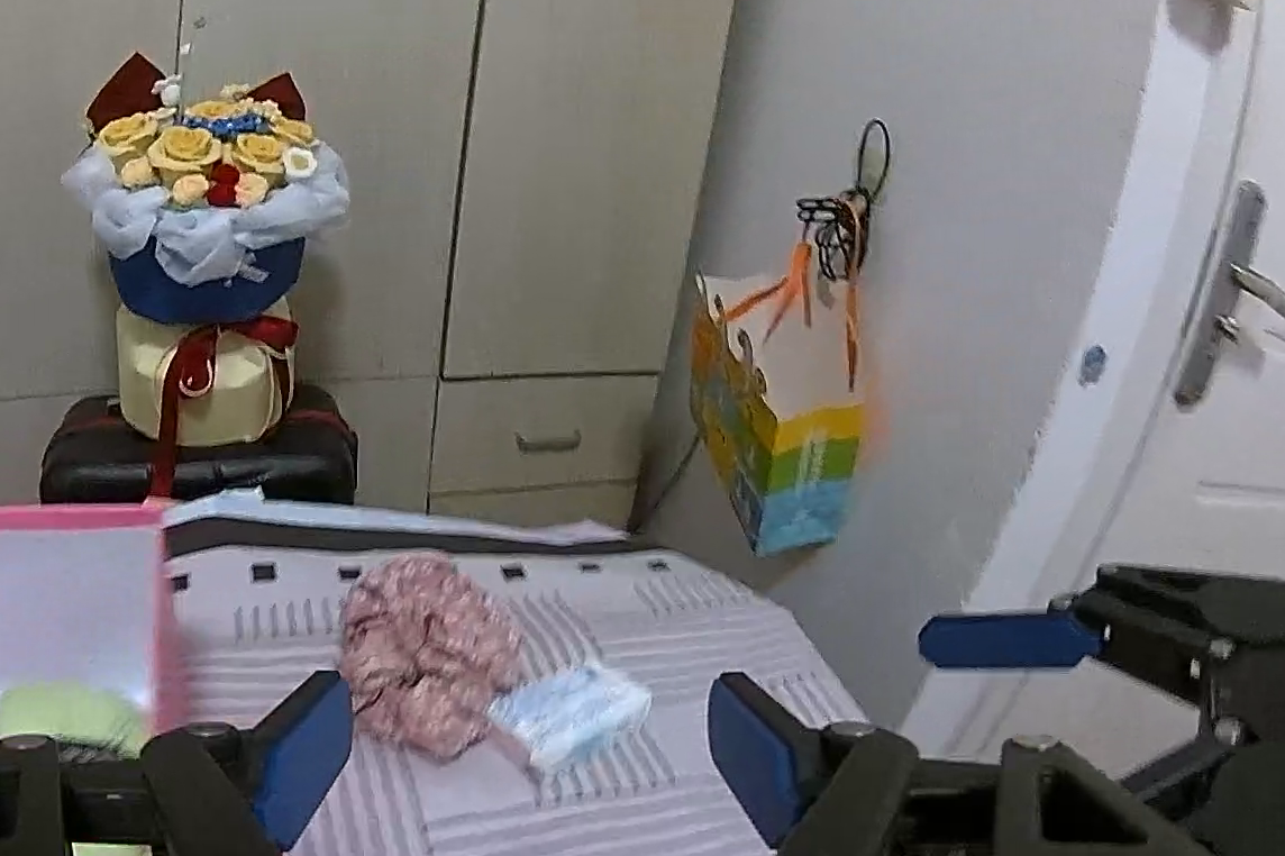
Does the pale blue tissue pack span less than 10cm in width? Format: JSON
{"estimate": true}
answer left or right: which way must the crumpled pink floral cloth at [429, 655] move to be horizontally centred in the image? Format: JSON
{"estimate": "right"}
Using the wrist camera's axes, express the position of the striped bed cover at [568, 846] relative to the crumpled pink floral cloth at [429, 655] as left/right, up/down and forward/back distances. Measure in cm. Use signs: + is left and down and forward. Format: JSON
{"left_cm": -6.5, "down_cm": 8.2, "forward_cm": -3.8}
Would the robot find the crumpled pink floral cloth at [429, 655] too wide for its fingers, which open to 4cm? Format: JSON
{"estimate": true}
If the crumpled pink floral cloth at [429, 655] marks the destination, how far should the pale blue tissue pack at [573, 715] travel left/right, up/down and forward/back as the camera sees it? Measure in cm. Use signs: + is left and down and forward. Format: JSON
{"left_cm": 6.9, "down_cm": -3.0, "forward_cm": -0.4}
